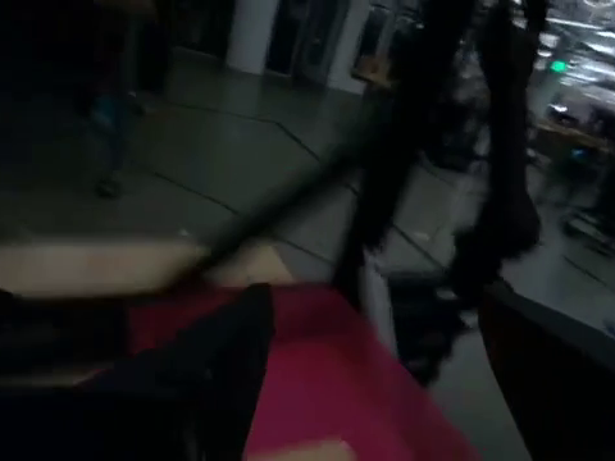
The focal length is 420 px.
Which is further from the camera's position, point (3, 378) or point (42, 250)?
point (42, 250)

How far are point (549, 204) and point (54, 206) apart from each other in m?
4.149

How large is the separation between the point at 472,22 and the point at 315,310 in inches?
11.81

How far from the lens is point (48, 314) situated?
0.359 meters

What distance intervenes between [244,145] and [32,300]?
3.465 m

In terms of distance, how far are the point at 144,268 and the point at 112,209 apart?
1.994 meters

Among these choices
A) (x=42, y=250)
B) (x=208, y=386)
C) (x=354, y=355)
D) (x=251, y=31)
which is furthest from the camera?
(x=251, y=31)

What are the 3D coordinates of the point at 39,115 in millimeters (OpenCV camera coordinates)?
(-1645, -706, 2683)

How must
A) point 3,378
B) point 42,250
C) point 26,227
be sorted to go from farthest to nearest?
point 26,227
point 42,250
point 3,378

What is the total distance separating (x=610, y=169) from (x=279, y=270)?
422.1cm

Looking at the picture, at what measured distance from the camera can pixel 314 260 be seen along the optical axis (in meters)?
2.426

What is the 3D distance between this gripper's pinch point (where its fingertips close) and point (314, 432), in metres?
0.274

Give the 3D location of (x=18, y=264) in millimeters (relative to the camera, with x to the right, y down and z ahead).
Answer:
(-281, 33, 427)

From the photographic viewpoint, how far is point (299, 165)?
367.2 centimetres

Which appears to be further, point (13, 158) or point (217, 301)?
point (13, 158)

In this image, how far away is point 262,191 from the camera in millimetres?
2948

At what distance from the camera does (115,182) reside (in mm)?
2545

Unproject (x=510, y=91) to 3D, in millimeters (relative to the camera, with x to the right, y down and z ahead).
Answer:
(280, -192, 549)

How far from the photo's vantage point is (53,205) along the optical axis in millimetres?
2158

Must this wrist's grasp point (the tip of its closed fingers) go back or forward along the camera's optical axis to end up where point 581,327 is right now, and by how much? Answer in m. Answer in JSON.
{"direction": "back", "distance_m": 0.033}

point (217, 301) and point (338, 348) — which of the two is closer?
point (217, 301)

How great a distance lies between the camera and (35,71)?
8.449 ft

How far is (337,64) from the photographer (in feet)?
18.843

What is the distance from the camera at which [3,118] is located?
2606 mm

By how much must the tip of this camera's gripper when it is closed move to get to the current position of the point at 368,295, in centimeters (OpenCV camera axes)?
(4.4, 4.6, 31.5)

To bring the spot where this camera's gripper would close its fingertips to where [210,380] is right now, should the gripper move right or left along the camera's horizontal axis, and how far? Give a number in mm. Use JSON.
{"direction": "left", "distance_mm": 35}

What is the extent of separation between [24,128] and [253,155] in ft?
5.070
